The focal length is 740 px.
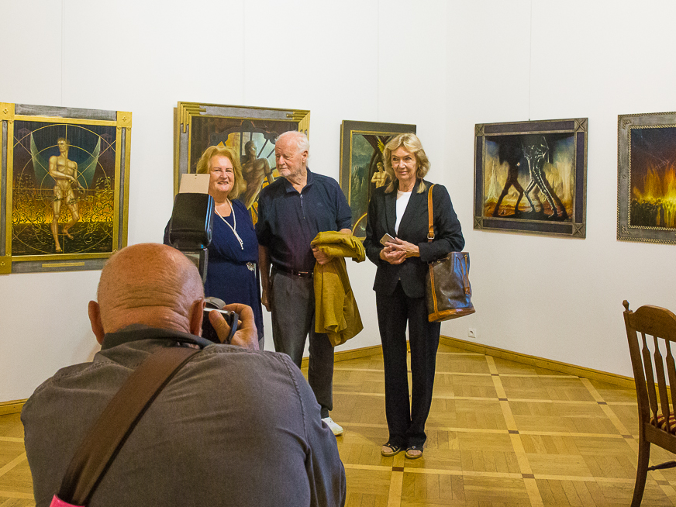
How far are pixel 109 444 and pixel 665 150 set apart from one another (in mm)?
5823

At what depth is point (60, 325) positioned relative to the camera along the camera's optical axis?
18.9 ft

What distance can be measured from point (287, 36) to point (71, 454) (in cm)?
587

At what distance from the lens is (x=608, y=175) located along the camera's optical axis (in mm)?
6673

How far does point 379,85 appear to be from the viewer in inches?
298

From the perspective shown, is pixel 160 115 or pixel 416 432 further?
pixel 160 115

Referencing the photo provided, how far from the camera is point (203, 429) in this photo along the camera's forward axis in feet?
4.98

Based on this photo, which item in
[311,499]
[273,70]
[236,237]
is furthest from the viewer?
[273,70]

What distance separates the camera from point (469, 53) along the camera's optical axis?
7.81 meters

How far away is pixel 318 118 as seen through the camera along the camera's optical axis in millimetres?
7116

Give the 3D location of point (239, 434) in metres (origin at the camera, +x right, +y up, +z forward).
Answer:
(-0.21, -0.38, 1.54)

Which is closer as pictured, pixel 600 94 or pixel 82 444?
pixel 82 444

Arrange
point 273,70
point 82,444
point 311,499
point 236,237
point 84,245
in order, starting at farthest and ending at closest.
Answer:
point 273,70
point 84,245
point 236,237
point 311,499
point 82,444

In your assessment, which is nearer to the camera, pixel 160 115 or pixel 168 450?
pixel 168 450

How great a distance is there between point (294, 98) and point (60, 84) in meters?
2.17

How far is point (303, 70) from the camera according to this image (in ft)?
22.9

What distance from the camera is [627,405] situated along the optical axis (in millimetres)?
6113

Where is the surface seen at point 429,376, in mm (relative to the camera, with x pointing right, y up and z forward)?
(573, -776, 4707)

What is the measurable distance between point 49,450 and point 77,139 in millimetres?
4433

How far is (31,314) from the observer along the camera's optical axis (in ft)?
18.4

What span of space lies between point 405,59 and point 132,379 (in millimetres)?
6684

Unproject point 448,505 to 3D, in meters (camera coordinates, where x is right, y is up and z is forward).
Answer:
(0.61, -1.40, 4.14)

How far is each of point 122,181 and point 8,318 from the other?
1.35 m
